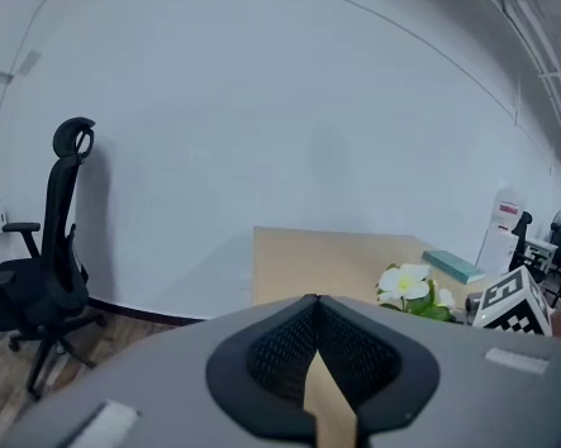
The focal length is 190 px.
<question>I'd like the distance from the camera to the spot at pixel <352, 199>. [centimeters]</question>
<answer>97.6 cm</answer>
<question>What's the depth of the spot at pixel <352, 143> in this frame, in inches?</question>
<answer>34.7 in</answer>
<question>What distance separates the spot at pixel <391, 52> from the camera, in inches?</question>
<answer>28.5 in</answer>
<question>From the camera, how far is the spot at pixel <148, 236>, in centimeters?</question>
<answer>92.3 cm</answer>
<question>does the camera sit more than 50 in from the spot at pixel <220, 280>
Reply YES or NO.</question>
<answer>NO</answer>
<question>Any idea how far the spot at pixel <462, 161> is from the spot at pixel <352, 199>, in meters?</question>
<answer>1.007 m</answer>
